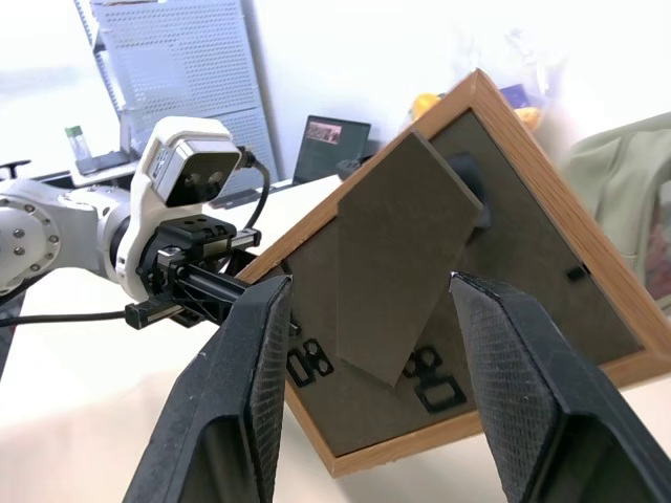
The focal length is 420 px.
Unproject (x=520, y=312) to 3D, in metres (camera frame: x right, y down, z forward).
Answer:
(0.034, 0.011, 0.074)

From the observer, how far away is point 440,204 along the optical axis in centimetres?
15.4

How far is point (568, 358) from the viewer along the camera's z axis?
2.50 inches

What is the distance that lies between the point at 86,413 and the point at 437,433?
0.31m

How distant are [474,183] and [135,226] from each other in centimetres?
18.4

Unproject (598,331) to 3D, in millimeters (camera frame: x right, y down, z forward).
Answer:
(95, 29, 145)

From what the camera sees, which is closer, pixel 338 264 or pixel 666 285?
pixel 338 264

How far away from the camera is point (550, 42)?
23.58 inches

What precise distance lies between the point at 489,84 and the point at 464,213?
4.7cm

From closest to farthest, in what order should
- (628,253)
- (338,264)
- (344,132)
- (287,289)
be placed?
(287,289), (338,264), (628,253), (344,132)

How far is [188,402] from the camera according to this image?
62 mm

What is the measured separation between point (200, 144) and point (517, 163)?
15.5cm

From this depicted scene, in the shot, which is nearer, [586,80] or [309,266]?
[309,266]

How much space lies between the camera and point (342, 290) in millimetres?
193

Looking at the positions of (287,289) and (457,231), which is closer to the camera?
(287,289)

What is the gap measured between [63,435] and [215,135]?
0.29 meters

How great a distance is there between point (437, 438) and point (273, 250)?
0.12 meters

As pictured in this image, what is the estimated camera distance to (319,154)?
3.046 feet

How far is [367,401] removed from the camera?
214 millimetres

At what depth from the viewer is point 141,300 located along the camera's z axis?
25.1 centimetres

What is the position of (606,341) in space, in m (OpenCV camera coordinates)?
(0.098, 0.032, 0.145)

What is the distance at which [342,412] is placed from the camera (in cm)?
22.5

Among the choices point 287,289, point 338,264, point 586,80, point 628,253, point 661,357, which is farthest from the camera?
point 586,80
